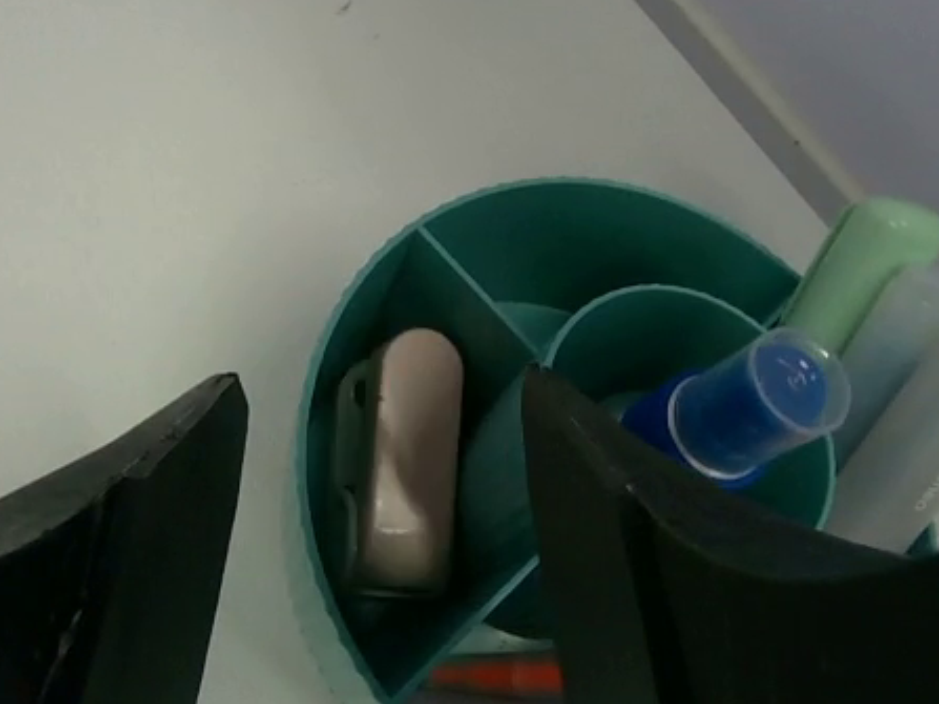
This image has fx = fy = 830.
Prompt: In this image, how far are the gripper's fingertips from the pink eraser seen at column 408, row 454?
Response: 32 mm.

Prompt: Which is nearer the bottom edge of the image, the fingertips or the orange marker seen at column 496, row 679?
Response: The orange marker seen at column 496, row 679.

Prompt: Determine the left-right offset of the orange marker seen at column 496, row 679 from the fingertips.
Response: 25 mm to the right.

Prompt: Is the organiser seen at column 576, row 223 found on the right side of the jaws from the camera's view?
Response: Yep.

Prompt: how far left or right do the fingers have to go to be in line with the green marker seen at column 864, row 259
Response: 106 mm to the right.

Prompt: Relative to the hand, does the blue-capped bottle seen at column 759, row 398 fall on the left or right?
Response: Right.

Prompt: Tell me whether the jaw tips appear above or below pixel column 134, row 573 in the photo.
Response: Above.

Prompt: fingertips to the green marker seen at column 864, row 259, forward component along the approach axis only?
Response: 40 mm.

